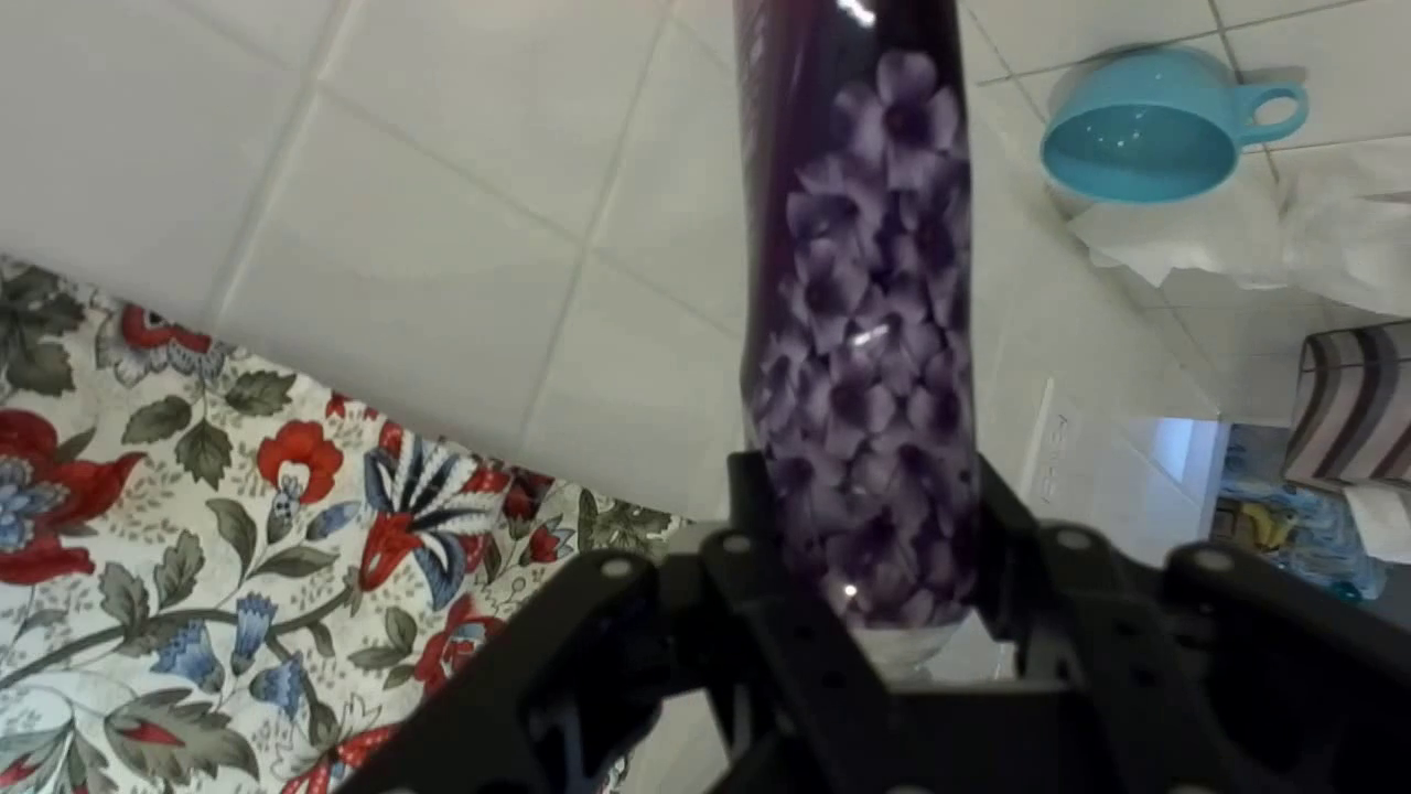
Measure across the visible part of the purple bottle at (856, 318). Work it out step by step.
True span ≈ 3.9 cm
Opposite edges: (749, 321), (968, 315)
Apparent span = sqrt((968 - 749)^2 + (321 - 315)^2) = 219 px
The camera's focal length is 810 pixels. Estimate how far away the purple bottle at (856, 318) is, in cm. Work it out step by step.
Depth = focal length * true span / apparent span = 810 * 3.9 / 219 = 14.4 cm
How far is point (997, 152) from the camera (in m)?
0.535
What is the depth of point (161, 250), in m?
0.231
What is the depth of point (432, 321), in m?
0.287
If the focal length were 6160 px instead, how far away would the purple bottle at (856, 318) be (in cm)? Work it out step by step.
Depth = focal length * true span / apparent span = 6160 * 3.9 / 219 = 109.7 cm
